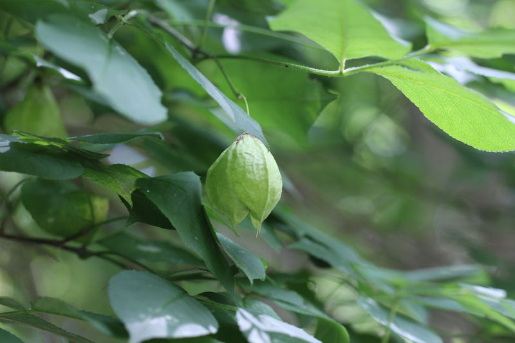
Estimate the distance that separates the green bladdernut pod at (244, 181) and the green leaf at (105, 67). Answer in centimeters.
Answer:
8.1 cm
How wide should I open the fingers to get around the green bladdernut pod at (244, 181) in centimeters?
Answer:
3.2 cm
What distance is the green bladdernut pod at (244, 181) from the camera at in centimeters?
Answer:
29.0 cm
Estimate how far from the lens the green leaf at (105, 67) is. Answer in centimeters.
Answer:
23.7 cm
